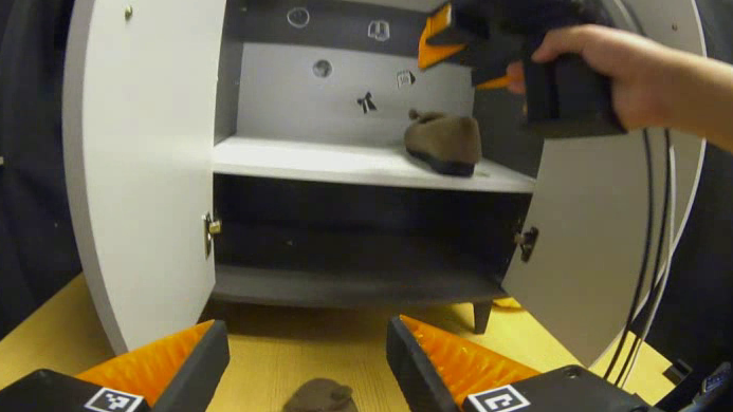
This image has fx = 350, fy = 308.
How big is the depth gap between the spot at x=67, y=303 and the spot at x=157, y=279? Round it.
Approximately 0.19 m.
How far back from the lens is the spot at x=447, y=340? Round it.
Looks like 0.13 m.
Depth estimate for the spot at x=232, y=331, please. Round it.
Looks like 0.51 m.
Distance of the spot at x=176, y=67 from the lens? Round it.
0.22 m, roughly.
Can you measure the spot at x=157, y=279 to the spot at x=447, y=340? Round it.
Around 0.23 m.
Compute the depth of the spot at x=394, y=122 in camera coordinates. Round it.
About 0.68 m from the camera.
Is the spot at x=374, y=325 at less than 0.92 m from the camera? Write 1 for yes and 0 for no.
1
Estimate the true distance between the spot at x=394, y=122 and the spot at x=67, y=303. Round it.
It's about 0.78 m.
